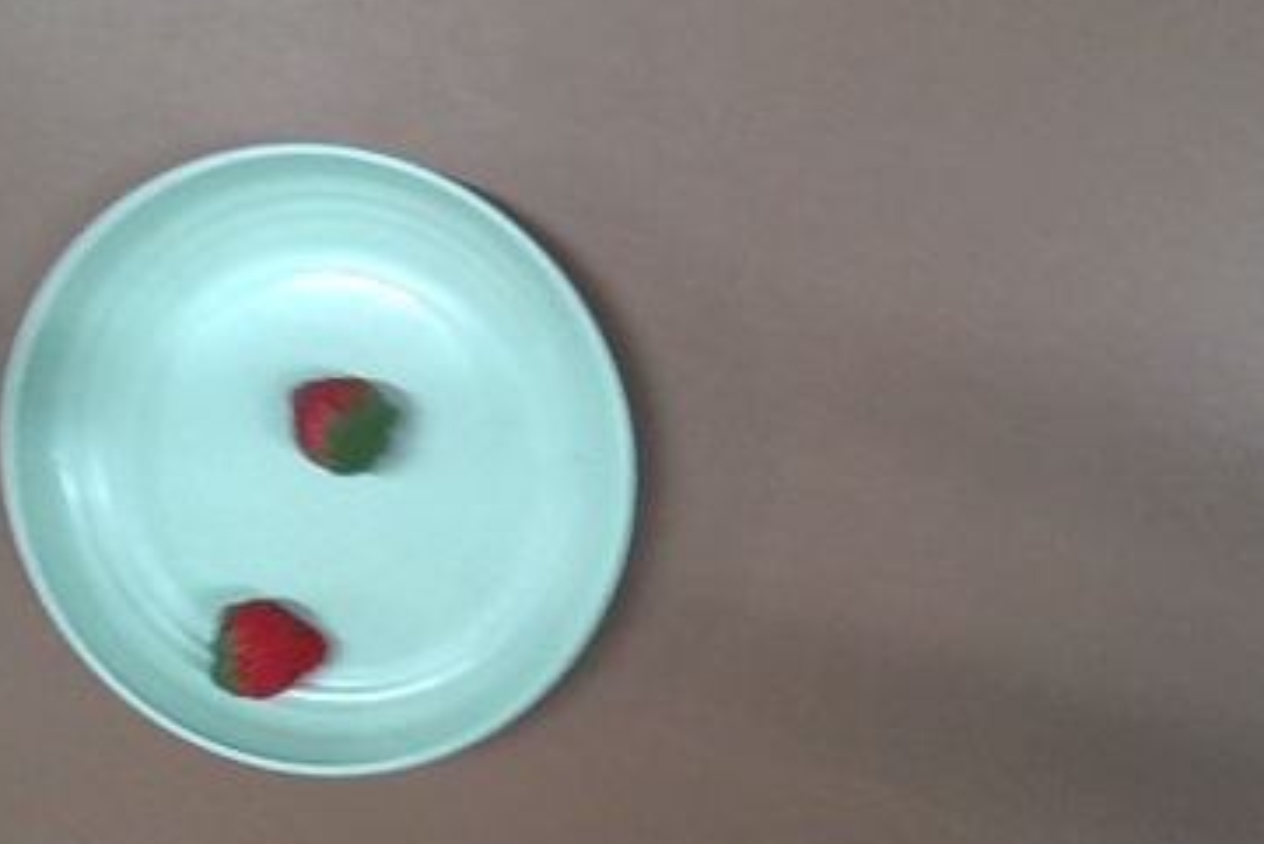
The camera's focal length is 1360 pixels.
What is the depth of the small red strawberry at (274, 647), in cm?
42.5
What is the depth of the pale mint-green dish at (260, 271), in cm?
42.7
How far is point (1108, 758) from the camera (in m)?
0.440
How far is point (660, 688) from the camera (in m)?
0.448
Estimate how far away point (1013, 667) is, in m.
0.437
